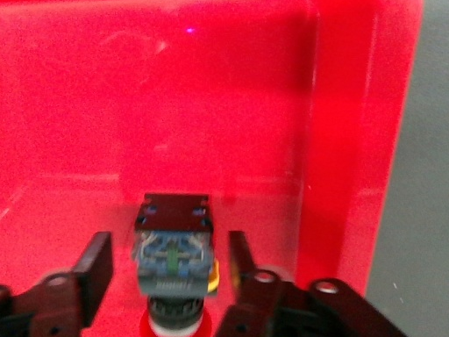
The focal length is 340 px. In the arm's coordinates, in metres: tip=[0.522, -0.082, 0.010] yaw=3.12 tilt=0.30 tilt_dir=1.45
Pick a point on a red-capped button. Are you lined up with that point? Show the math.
Red-capped button: at (174, 230)
Spot straight below the gripper: (170, 263)
Error right in the picture ≈ 0.003 m
Error up in the picture ≈ 0.026 m
Picture right, in the arm's axes = (cos(yaw), sin(yaw)) = (cos(3.12), sin(3.12)) = (-1.000, 0.022)
Picture up, in the arm's axes = (-sin(yaw), cos(yaw)) = (-0.022, -1.000)
Move = error right * picture right + error up * picture up = 0.003 * (-1.000, 0.022) + 0.026 * (-0.022, -1.000) = (-0.004, -0.026) m
New position = tip + move = (0.522, -0.082) + (-0.004, -0.026) = (0.518, -0.108) m
Distance to move = sqrt((-0.004)^2 + (-0.026)^2) = 0.026 m
Lined up (within 0.02 m)? 0.026 >= 0.02, so no
